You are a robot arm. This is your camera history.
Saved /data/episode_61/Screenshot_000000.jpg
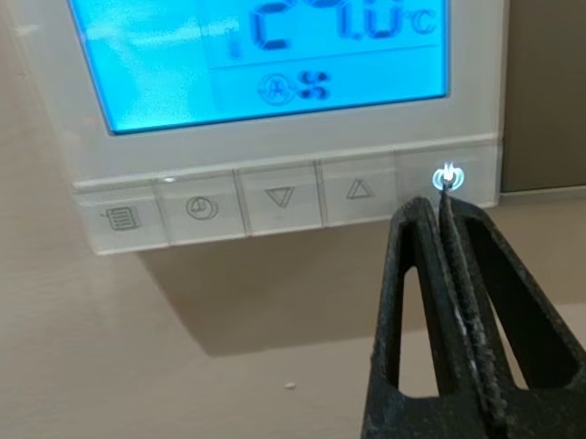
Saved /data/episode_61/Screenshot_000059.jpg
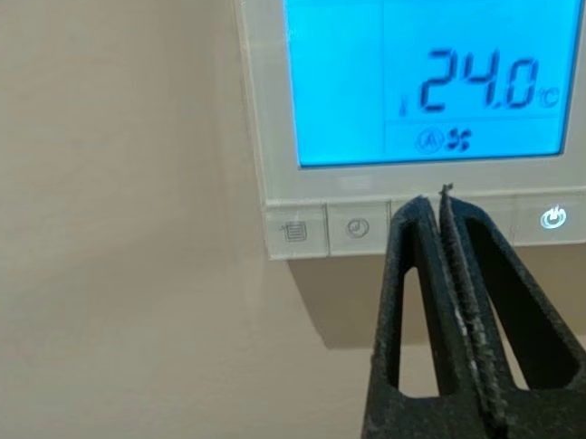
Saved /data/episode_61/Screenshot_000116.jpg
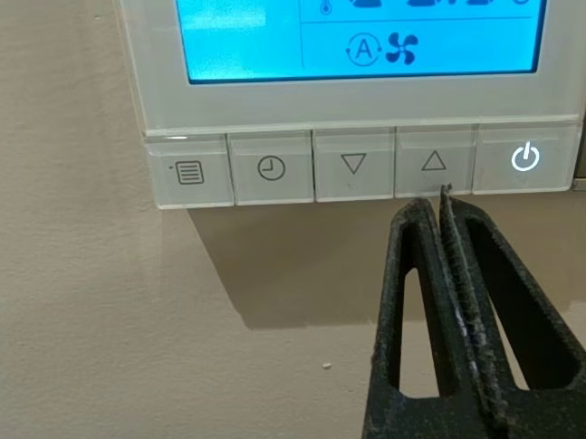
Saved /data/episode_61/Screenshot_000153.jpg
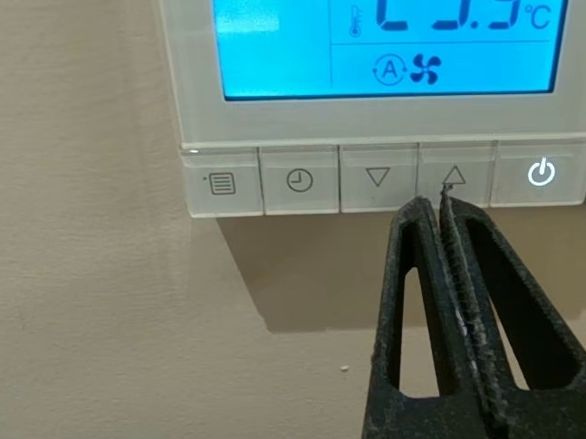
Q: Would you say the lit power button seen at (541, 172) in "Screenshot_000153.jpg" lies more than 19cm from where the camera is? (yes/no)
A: No
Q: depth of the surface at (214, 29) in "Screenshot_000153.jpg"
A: 10.9cm
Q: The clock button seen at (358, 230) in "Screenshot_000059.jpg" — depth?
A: 14.9cm
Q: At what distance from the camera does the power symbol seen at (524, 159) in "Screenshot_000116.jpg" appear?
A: 11.4cm
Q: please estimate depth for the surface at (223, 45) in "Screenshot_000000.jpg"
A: 10.8cm
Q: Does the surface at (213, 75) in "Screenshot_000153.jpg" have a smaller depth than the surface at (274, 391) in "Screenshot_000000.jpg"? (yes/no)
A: Yes
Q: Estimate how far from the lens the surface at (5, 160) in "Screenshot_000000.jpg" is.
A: 13.3cm
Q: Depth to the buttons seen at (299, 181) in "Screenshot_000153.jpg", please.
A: 12.1cm
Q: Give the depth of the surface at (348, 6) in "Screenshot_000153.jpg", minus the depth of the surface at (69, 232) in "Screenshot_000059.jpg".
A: -6.6cm
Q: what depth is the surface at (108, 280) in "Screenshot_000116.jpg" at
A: 14.9cm
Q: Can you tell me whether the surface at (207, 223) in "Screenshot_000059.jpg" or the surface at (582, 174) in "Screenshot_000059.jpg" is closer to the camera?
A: The surface at (582, 174) in "Screenshot_000059.jpg"
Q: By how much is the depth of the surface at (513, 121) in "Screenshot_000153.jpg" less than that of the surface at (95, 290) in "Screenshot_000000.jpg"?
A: 3.5cm
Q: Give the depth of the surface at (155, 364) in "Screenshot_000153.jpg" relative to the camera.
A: 16.7cm
